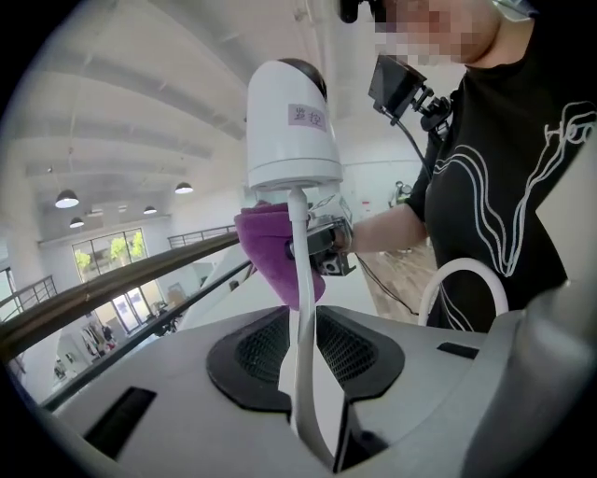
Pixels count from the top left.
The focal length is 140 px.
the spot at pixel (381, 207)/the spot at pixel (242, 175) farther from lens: The spot at pixel (242, 175)
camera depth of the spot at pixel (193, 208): 5.16 metres
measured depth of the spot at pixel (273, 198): 6.38 metres
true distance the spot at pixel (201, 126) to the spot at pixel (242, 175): 1.99 metres
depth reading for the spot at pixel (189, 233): 5.48 metres
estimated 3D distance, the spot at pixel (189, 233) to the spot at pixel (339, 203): 7.45 metres
